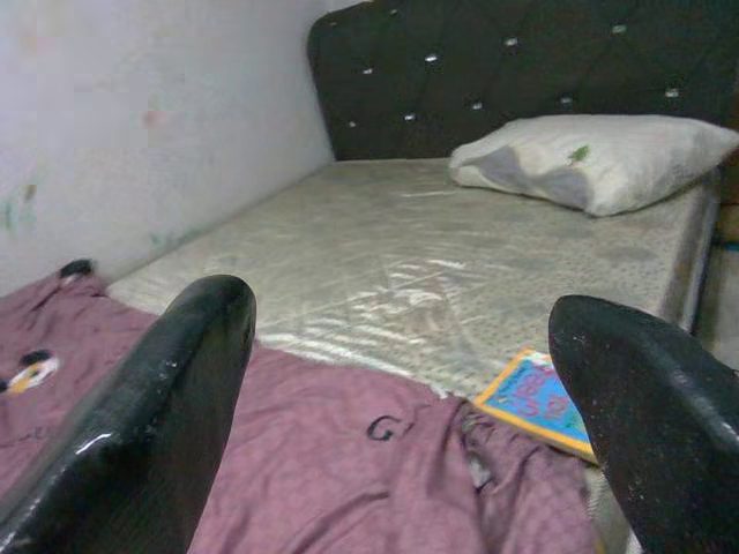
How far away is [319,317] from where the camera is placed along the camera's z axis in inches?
36.11

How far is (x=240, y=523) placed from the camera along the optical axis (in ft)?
1.741

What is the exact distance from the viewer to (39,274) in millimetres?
1198

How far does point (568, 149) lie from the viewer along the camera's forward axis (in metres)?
1.069

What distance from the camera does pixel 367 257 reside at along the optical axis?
1106 mm

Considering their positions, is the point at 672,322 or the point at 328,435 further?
the point at 672,322

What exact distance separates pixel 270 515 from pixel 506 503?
0.262 m

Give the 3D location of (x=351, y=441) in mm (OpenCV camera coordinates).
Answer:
(-19, 214, 599)

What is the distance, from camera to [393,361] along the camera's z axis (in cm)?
75.5

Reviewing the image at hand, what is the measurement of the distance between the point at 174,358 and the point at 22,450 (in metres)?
0.864

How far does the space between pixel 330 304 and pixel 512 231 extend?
446 millimetres

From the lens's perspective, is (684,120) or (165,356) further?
(684,120)

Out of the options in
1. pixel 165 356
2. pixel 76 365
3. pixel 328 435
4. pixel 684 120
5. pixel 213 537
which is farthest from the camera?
pixel 684 120

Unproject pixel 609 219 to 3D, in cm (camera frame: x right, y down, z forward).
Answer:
(52.5, -12.0, 100.2)

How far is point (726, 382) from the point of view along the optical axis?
0.062 m

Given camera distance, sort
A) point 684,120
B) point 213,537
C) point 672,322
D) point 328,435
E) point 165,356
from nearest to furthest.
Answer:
point 165,356 → point 213,537 → point 328,435 → point 672,322 → point 684,120

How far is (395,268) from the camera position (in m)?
1.029

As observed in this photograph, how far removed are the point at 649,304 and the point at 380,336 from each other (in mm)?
441

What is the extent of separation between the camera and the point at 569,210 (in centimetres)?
108.1

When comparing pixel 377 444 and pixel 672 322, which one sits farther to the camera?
pixel 672 322

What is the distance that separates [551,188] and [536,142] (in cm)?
13.3

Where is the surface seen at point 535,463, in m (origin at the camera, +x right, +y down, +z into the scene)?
(0.180, 0.201, 0.495)

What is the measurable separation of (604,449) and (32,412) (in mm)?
966
